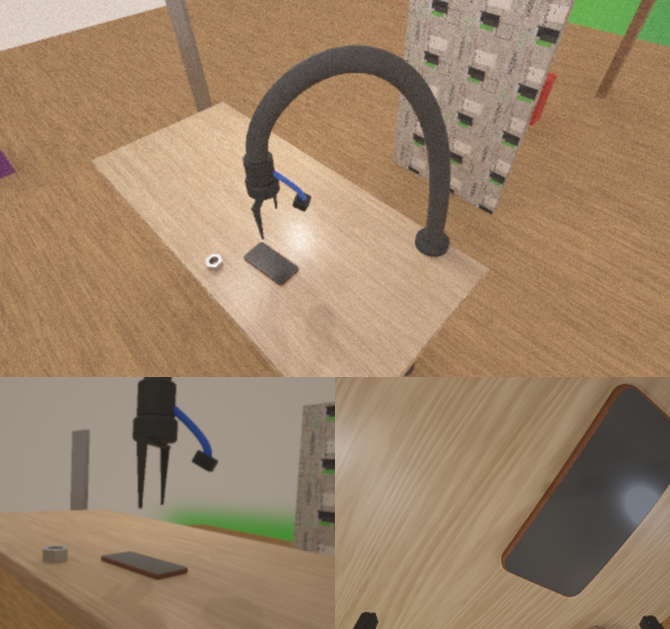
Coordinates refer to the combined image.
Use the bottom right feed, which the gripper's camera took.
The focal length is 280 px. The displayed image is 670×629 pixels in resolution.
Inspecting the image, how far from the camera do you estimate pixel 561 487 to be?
0.164 metres

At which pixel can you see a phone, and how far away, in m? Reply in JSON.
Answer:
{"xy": [599, 493], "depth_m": 0.166}

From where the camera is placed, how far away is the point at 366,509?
17.3cm

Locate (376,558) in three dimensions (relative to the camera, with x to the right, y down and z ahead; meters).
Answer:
(-0.091, 0.040, 0.190)

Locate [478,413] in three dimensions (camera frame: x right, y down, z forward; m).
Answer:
(-0.013, -0.049, 0.152)

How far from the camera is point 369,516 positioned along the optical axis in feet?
0.576

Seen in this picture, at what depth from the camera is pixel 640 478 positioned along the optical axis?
0.535 ft

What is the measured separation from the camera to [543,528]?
0.574ft

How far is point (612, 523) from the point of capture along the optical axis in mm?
176

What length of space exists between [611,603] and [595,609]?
0.015 m

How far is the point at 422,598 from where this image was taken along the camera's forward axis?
0.207m

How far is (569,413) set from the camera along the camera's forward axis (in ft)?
0.505
